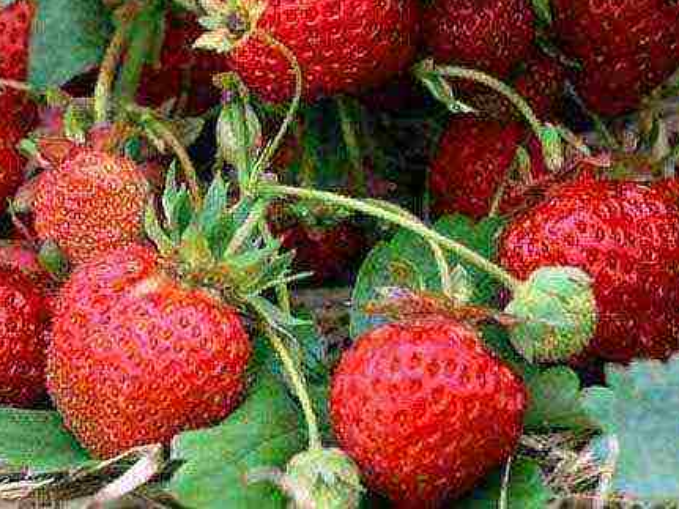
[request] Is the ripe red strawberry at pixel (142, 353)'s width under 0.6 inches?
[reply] No
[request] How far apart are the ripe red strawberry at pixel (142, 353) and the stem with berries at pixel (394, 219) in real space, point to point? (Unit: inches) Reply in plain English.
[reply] The Euclidean distance from the ripe red strawberry at pixel (142, 353) to the stem with berries at pixel (394, 219) measures 1.9 inches.
